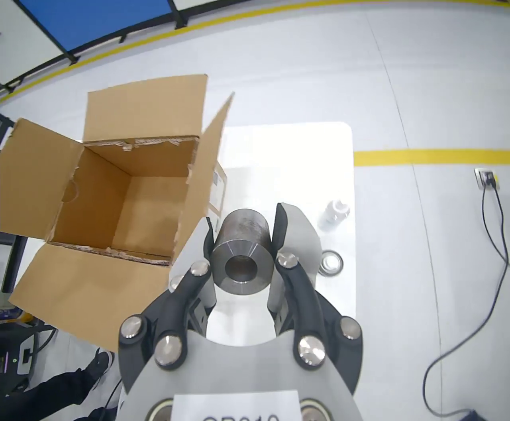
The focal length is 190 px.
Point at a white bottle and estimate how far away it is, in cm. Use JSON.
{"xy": [334, 214], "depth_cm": 31.8}
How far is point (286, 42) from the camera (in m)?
1.410
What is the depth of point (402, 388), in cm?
70.1
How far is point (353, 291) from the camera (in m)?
0.361
